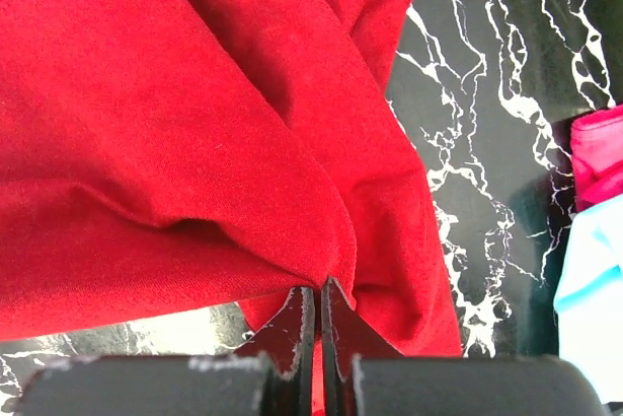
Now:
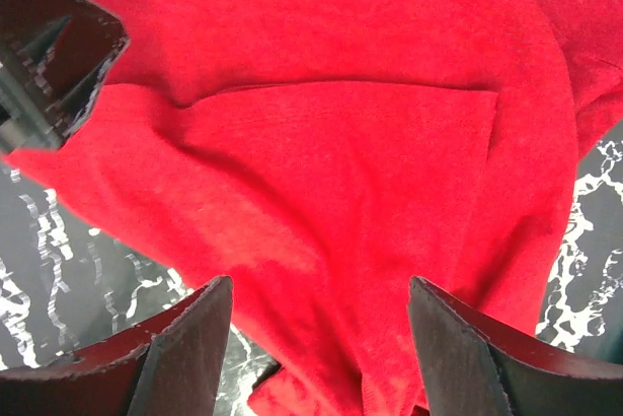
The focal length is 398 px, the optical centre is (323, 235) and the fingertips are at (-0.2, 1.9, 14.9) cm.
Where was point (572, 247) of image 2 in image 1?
[447, 244]
